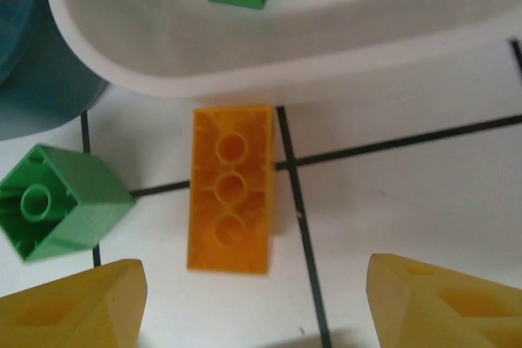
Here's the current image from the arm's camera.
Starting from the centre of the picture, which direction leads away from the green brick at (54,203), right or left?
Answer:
Right
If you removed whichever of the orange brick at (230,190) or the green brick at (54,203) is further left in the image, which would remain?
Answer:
The orange brick
